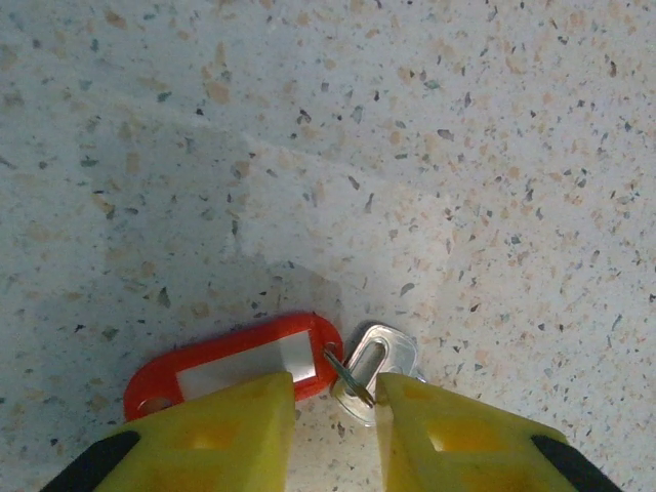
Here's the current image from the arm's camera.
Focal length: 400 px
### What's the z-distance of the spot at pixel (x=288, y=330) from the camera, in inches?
Approx. 3.6 inches.

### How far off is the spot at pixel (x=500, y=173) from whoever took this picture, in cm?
Approx. 10.8 centimetres.

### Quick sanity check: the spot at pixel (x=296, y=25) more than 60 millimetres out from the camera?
Yes.

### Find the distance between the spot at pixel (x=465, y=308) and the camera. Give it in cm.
Approx. 11.1 centimetres.

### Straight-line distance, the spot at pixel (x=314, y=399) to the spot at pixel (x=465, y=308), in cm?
Approx. 4.8 centimetres.

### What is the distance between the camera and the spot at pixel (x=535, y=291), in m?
Approx. 0.120 metres.

